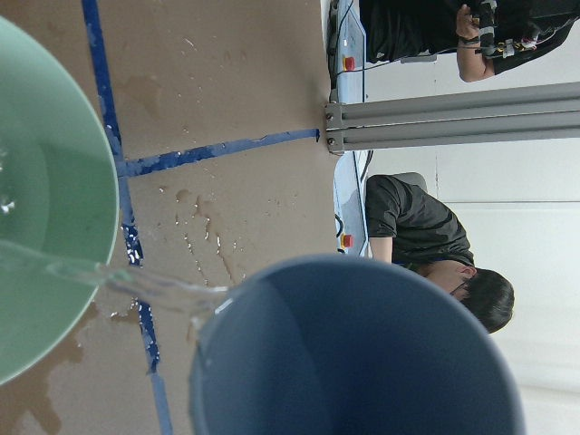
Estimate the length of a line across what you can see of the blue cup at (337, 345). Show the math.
True size: about 11.3 cm
Edges: (198, 345), (494, 345)
Size in the image = 494 - 198 = 296 px
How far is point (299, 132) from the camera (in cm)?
49.4
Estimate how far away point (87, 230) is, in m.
0.178
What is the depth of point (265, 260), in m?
0.414
